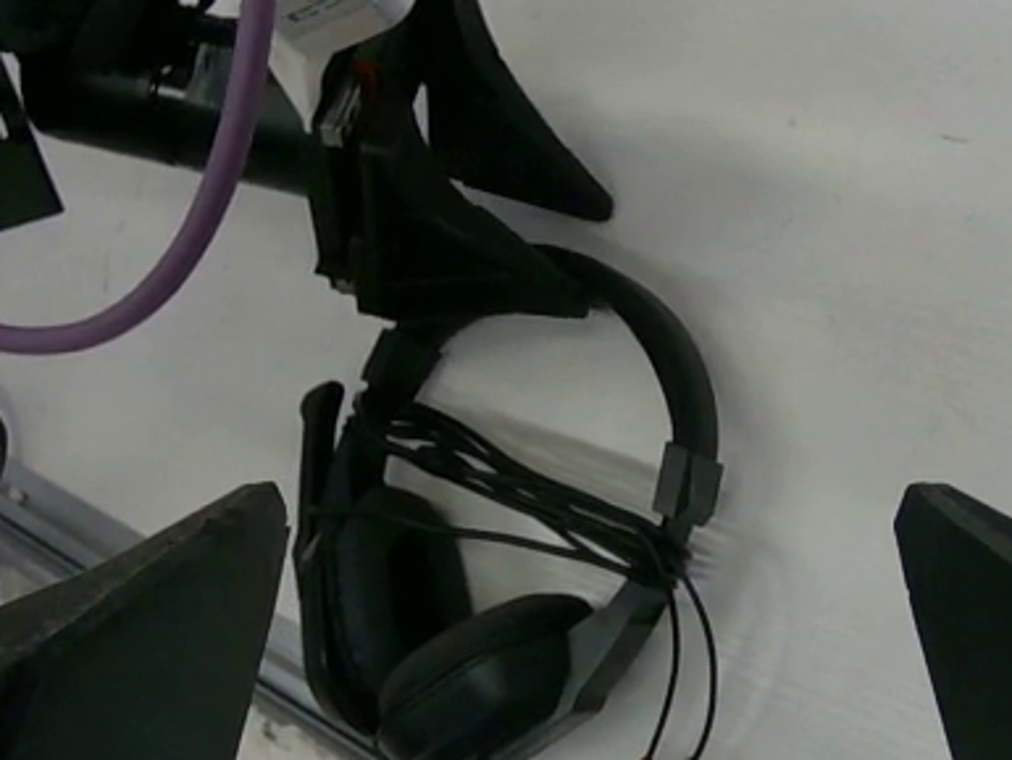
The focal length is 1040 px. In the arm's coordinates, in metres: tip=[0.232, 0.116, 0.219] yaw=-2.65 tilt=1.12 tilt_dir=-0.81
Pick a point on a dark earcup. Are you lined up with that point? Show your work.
Dark earcup: pixel (469, 692)
Spot straight below the gripper: (929, 537)
Offset right in the picture ≈ -0.138 m
Offset up in the picture ≈ -0.048 m
Picture right, in the arm's axes = (cos(yaw), sin(yaw)) = (cos(-2.65), sin(-2.65)) = (-0.882, -0.472)
Picture up, in the arm's axes = (-sin(yaw), cos(yaw)) = (0.472, -0.882)
Move = offset right × picture right + offset up × picture up = -0.138 × (-0.882, -0.472) + (-0.048) × (0.472, -0.882) = (0.099, 0.107) m
New position = tip + move = (0.232, 0.116) + (0.099, 0.107) = (0.331, 0.223) m
Distance to move = √(0.099² + 0.107²) = 0.146 m
Lined up (within 0.02 m)? 0.146 ≥ 0.02, so no
